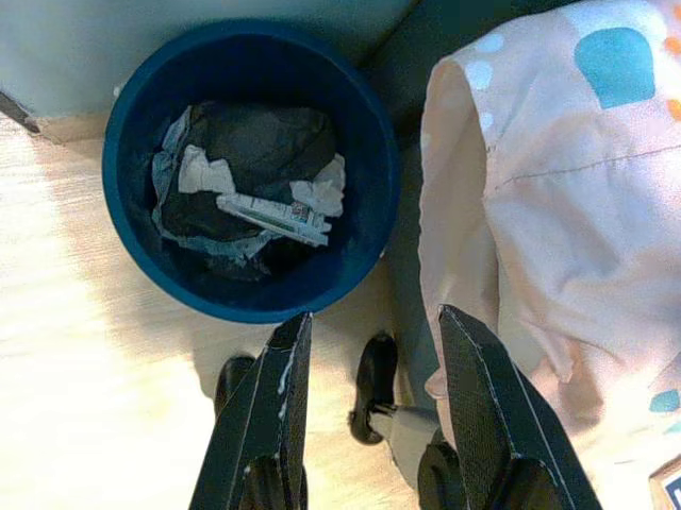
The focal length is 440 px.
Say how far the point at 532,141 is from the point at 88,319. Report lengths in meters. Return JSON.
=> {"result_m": 0.613}
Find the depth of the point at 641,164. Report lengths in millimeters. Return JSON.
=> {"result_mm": 161}
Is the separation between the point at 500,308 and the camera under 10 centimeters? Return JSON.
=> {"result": false}
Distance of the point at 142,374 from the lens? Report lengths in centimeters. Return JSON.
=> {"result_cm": 61.4}
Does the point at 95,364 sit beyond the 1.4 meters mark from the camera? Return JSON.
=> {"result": false}
